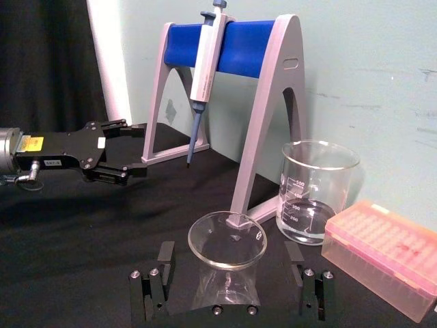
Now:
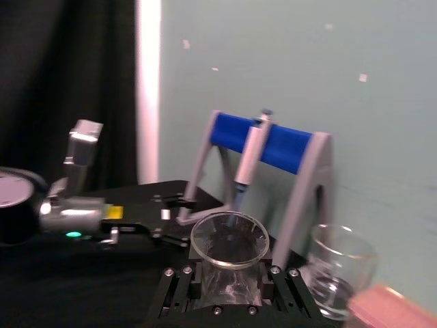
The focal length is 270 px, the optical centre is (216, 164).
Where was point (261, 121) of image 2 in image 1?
[213, 16]
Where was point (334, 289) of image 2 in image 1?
[312, 214]
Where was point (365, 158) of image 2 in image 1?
[346, 51]
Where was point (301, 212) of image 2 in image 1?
[266, 124]
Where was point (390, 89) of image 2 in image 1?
out of view
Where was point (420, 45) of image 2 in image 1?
out of view
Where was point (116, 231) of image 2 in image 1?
[35, 166]
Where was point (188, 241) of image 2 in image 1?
[128, 171]
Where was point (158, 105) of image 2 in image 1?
[120, 42]
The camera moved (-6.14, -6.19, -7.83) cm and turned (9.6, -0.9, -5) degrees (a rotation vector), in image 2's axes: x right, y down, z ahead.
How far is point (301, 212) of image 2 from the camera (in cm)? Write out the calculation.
Match in image 1: (266, 124)
Lens distortion: small
Without the rotation = (266, 124) rotated by (-9.6, 0.9, 5) degrees = (271, 174)
Disparity in y = 174 - 212 = -38 px
Pixels from centre = 174 - 164 = 10 px
Depth = (focal length * move down - pixels from centre * move ahead) / disparity = (270 * (-6.19) - 10 * (-7.83)) / (-38) = (-1671.3 - (-78.3)) / (-38) = -1593 / (-38) = 41.9 cm
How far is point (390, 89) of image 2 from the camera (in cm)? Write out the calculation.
Match in image 1: out of view, so can't triangulate
Depth ~ 39.7 cm
